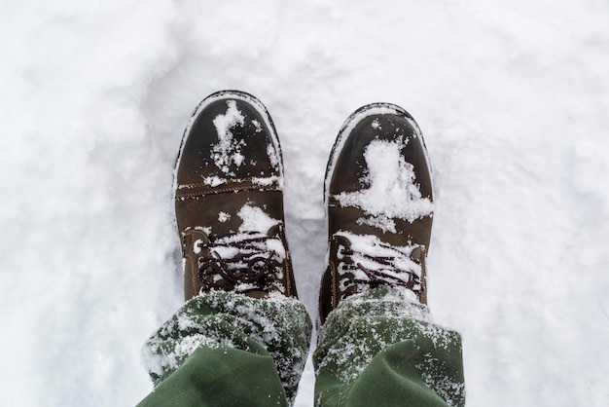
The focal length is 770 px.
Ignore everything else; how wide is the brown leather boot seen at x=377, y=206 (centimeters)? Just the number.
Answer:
11.0
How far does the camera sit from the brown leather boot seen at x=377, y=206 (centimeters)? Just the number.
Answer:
79.4
